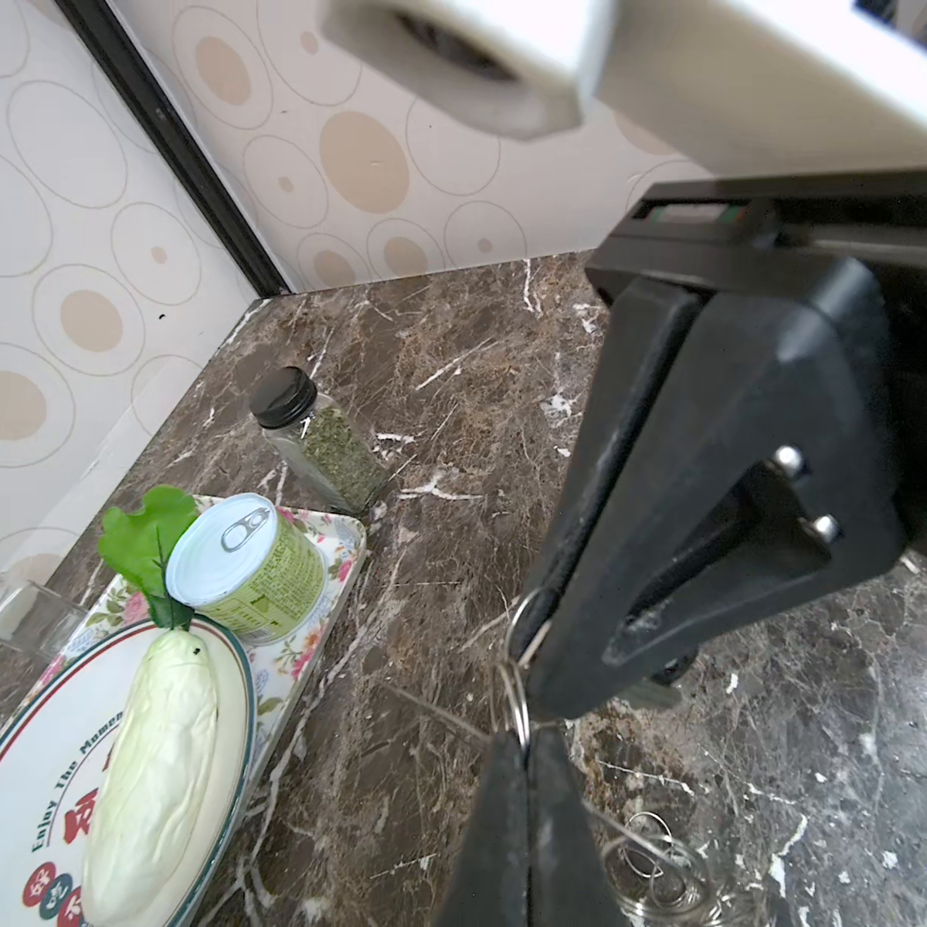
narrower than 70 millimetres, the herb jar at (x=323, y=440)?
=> Yes.
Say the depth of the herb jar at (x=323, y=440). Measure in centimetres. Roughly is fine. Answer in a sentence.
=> Relative to the camera, the herb jar at (x=323, y=440) sits at a depth of 36 centimetres.
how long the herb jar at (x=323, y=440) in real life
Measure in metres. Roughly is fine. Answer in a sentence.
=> A ruler laid along the herb jar at (x=323, y=440) would read about 0.11 metres.
